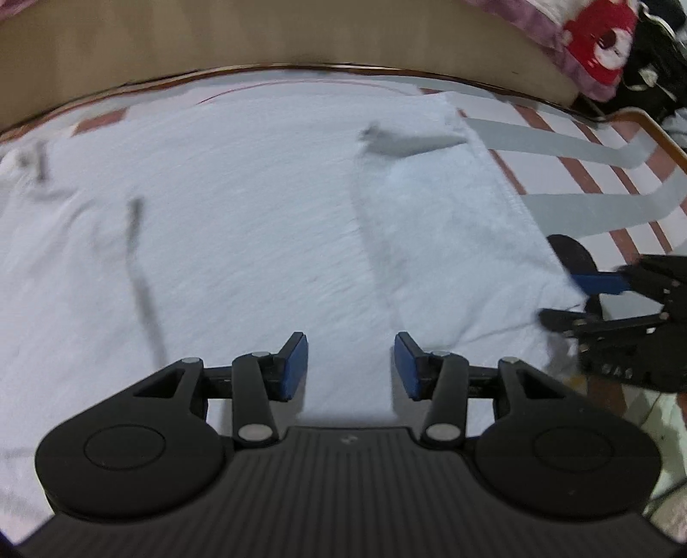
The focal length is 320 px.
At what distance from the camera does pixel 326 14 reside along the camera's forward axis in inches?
11.68

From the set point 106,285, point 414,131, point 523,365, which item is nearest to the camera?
point 523,365

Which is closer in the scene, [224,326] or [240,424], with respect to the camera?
[240,424]

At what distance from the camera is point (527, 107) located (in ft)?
1.43

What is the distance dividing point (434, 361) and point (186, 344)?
133 millimetres

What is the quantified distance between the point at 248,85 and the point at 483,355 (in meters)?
0.34

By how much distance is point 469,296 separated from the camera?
0.21m

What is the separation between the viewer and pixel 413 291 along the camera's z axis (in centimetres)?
20.8

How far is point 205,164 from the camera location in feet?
0.76

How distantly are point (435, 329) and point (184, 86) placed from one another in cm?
35.3

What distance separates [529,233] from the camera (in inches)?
10.34

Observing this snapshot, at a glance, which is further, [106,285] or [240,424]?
[106,285]

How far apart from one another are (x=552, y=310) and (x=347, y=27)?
1.247 feet

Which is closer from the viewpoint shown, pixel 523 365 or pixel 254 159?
pixel 523 365

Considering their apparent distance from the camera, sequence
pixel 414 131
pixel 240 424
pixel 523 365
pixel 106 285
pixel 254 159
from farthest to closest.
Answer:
pixel 414 131 → pixel 254 159 → pixel 106 285 → pixel 523 365 → pixel 240 424

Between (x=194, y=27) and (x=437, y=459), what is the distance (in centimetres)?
42.2

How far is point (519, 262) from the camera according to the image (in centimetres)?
24.1

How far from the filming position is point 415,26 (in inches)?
13.00

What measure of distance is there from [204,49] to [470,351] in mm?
412

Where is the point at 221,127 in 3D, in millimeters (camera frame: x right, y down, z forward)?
(-114, -127, 258)

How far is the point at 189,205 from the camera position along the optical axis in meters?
0.21

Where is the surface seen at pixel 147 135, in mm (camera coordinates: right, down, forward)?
(-184, -123, 240)

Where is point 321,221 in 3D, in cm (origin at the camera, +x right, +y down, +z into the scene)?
(-1.7, -3.2, 22.3)
